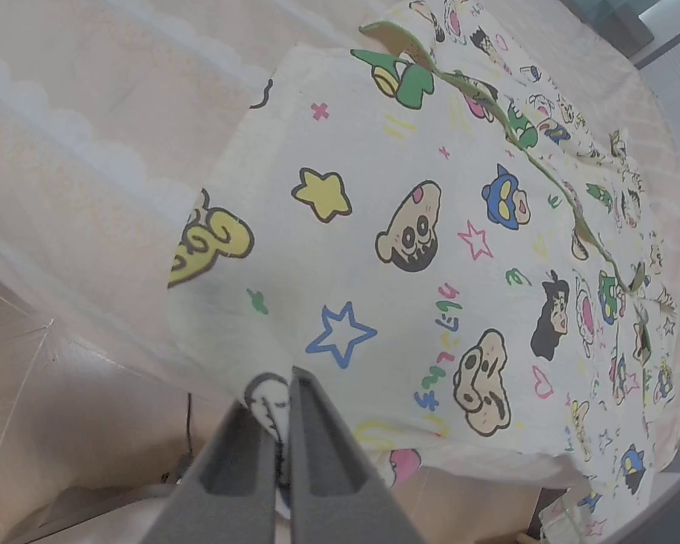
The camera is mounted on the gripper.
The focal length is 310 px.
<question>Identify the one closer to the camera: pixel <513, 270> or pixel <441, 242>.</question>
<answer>Pixel <441, 242></answer>
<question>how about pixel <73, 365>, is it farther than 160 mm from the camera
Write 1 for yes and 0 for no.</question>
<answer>1</answer>
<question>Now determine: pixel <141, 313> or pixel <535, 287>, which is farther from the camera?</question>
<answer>Pixel <535, 287></answer>
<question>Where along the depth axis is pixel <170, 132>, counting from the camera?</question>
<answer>About 110 mm</answer>
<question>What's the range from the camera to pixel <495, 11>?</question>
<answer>About 340 mm</answer>
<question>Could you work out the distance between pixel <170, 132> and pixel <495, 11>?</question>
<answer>About 491 mm</answer>
